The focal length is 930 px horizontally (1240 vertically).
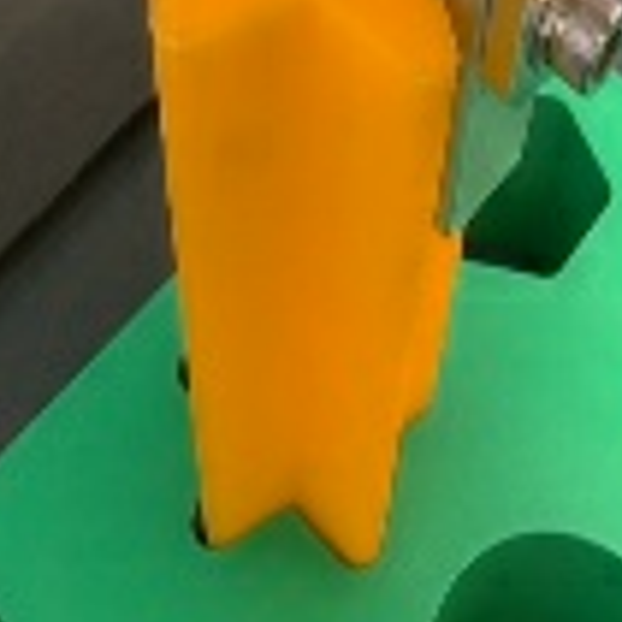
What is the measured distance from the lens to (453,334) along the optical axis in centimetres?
21.7

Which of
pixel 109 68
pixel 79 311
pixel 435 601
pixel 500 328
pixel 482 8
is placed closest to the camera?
pixel 482 8

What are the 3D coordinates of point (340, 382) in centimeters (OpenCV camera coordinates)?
(0.5, 0.9, 15.7)

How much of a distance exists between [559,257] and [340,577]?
0.394 feet

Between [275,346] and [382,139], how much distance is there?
46 mm

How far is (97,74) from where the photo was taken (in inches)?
12.75

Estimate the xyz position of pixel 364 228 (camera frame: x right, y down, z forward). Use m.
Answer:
(0.007, -0.009, 0.131)

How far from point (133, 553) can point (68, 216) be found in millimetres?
137

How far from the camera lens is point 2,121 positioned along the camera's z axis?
0.30 m

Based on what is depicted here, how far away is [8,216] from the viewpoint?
30.1 centimetres

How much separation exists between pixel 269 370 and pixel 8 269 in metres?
0.16

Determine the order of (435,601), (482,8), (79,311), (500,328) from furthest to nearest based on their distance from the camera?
(79,311), (500,328), (435,601), (482,8)

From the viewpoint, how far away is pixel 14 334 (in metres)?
0.28

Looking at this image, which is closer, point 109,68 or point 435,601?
point 435,601

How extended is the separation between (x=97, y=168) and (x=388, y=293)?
20.3cm

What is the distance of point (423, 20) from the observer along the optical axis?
0.11 metres

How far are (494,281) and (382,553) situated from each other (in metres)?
0.06

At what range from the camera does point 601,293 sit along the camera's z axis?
0.22 m

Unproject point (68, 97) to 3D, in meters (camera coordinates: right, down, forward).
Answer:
(-0.084, -0.055, 0.317)

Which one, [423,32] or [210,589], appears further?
[210,589]

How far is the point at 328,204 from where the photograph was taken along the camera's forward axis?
0.437ft

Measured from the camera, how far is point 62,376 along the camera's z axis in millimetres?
277

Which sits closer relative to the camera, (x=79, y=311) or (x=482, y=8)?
(x=482, y=8)
